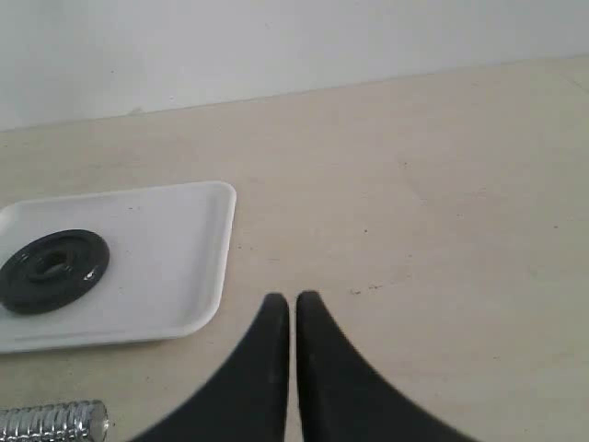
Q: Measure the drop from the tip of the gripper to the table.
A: I'd estimate 0.165 m.
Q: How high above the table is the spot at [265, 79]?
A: Its height is 0.027 m.
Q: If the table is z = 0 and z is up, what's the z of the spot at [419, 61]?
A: It's 0.023 m up.
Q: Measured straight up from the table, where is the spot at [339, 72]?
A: It's 0.023 m up.
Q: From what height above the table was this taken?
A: The camera is at 0.264 m.
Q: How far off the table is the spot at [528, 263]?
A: It's 0.000 m up.
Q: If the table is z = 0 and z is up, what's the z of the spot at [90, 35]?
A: It's 0.117 m up.
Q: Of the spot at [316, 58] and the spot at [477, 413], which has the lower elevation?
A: It's the spot at [477, 413].
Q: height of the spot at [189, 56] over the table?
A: It's 0.073 m up.
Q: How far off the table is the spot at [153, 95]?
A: It's 0.025 m up.
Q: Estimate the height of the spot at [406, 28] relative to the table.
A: It's 0.070 m up.
